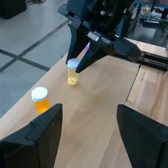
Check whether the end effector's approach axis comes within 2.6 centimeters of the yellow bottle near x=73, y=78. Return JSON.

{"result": false}

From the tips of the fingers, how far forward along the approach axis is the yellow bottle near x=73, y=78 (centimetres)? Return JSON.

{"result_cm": 22.6}

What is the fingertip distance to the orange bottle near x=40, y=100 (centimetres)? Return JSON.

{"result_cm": 15.1}

